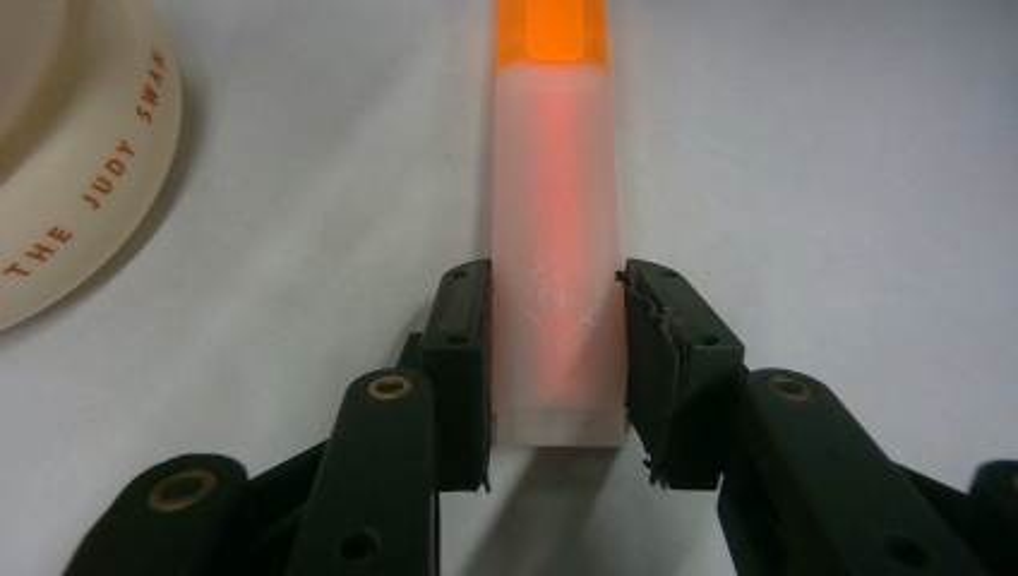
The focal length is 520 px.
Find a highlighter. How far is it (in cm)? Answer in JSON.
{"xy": [555, 253], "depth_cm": 8.6}
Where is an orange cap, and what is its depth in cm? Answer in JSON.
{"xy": [553, 30], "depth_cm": 10.1}
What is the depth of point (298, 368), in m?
0.109
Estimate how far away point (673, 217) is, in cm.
11.9
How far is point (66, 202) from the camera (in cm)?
9.4
